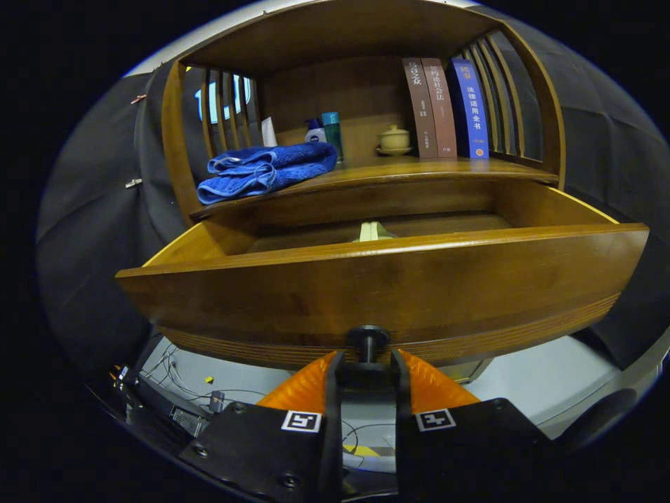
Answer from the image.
The distance between the camera and the drawer knob near (368, 339) comes out to 13.7 centimeters.
The spot at (544, 219) appears at a camera distance of 20.1 centimeters.
Measured from the camera, the countertop near (433, 170) is 22.5 centimeters away.
The scene depth at the small lidded pot near (395, 139) is 40.5 centimeters.
The straight-line distance between the drawer knob near (368, 339) and the folded blue towel near (266, 172) is 24.4 centimeters.
